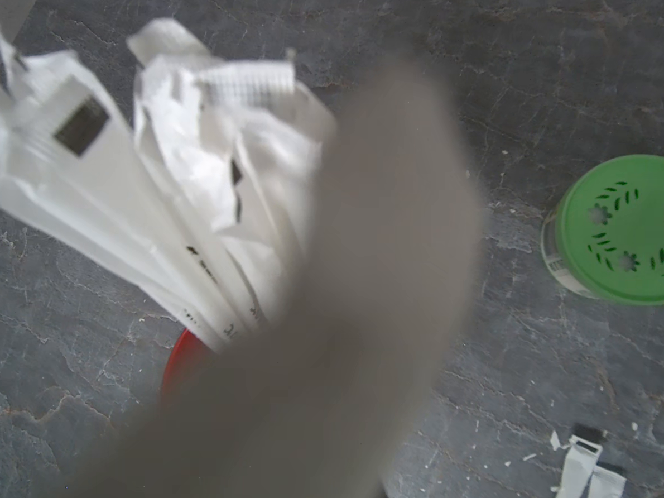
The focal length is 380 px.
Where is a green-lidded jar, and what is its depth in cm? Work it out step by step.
Position in the image: (636, 233)
Endpoints: (631, 303), (640, 154)
Size in the image = √((640 − 631)² + (303 − 154)²) = 149 px
Physical size ≈ 6.7 cm
Distance = focal length × physical size / size in the image = 380 × 6.7 / 149 = 17.1 cm
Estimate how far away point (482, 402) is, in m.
0.230
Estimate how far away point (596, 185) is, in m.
0.184
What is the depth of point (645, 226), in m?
0.177
